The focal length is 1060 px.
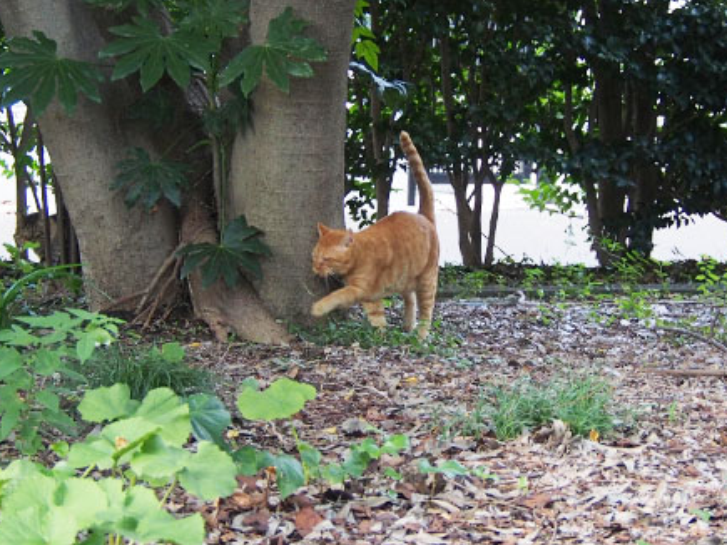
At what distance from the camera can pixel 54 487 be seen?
1927 mm

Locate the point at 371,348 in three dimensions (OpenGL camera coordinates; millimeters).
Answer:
(38, -338, -4731)

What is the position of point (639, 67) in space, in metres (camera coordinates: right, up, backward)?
(2.18, 1.62, -8.33)

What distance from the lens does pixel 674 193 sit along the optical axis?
29.7 feet

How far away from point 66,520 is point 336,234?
298 centimetres

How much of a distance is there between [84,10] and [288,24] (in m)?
1.05

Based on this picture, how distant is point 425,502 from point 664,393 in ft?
5.15

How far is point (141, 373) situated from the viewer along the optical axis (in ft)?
11.4

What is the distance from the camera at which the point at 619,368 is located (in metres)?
4.54

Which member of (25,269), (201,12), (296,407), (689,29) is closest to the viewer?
(296,407)

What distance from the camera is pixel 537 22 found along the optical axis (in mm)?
8231

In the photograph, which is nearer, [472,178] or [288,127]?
[288,127]

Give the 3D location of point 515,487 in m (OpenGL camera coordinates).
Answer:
(0.42, -0.59, -2.91)

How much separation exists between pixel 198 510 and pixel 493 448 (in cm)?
98

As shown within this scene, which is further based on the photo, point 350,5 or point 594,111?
point 594,111

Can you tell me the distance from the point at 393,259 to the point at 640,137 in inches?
158

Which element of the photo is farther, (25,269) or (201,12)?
(25,269)

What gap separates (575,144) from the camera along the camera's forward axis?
8.93 m

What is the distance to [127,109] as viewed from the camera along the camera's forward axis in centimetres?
487

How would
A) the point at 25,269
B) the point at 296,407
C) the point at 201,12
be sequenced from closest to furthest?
the point at 296,407
the point at 201,12
the point at 25,269

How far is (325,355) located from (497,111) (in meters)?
4.25

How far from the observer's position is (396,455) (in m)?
3.10

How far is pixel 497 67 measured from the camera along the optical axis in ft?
27.2
